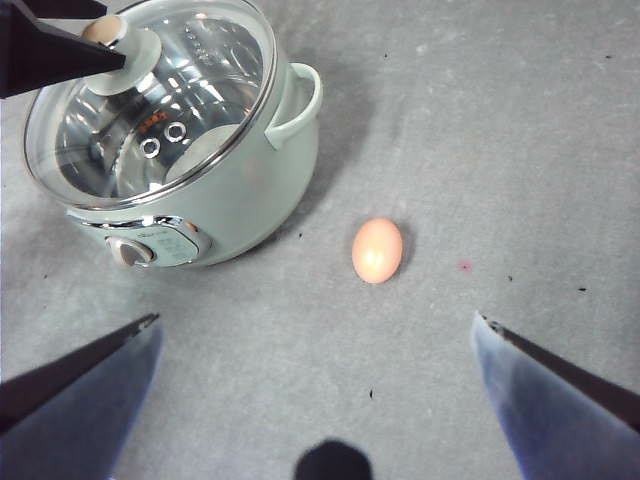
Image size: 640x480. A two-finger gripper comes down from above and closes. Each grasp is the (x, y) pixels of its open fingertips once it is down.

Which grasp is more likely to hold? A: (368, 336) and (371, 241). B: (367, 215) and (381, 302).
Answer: B

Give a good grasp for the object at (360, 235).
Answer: [[345, 254], [415, 257]]

